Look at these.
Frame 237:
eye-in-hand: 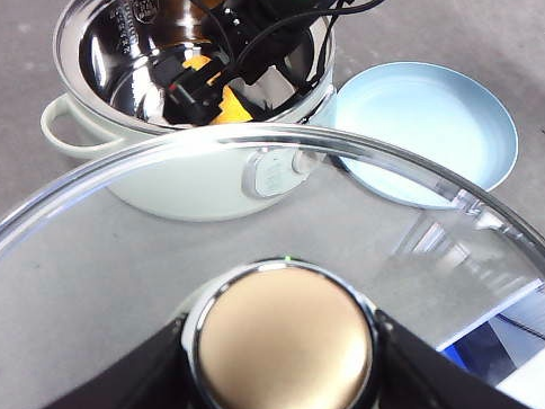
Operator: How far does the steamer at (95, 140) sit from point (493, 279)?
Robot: ~14.8 in
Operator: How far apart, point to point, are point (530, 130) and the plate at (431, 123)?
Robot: ~4.5 in
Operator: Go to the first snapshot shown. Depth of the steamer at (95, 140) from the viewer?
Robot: ~16.4 in
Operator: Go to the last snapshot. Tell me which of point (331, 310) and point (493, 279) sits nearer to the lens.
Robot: point (331, 310)
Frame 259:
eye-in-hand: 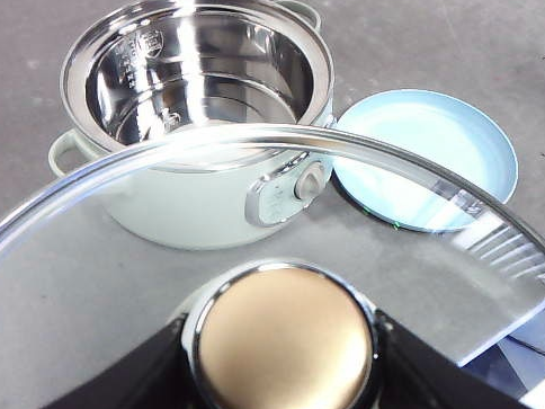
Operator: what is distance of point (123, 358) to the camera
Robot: ~4.0 in
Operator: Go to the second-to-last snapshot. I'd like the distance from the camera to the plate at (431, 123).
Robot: ~22.6 in
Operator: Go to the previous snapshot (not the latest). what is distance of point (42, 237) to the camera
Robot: ~19.2 in
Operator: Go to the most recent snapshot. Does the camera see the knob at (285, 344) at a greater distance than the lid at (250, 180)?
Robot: no
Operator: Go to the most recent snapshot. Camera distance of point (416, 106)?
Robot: ~24.2 in
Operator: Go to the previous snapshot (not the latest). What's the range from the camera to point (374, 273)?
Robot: ~18.7 in
